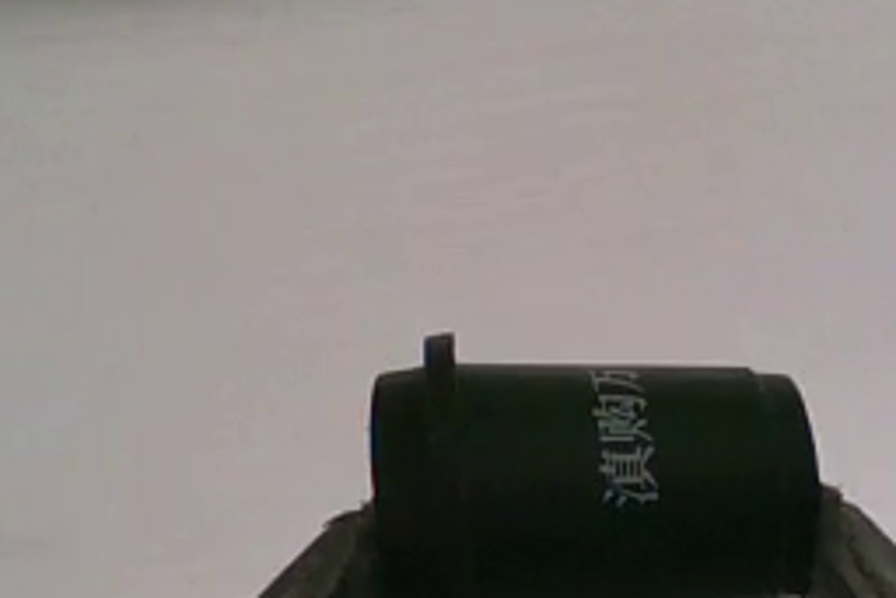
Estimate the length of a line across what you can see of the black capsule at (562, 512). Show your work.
Actual span ≈ 4.4 cm
Endpoints: (376, 512), (817, 512)
Apparent span = 817 - 376 = 441 px
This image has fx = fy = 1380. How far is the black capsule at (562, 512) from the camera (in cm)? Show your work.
Distance = focal length · actual span / apparent span = 1380 · 4.4 / 441 = 13.8 cm
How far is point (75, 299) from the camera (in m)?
0.224
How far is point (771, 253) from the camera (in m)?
0.243
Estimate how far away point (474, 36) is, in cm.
22.4
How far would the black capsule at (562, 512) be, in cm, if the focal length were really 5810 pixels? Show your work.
Distance = focal length · actual span / apparent span = 5810 · 4.4 / 441 = 58.0 cm
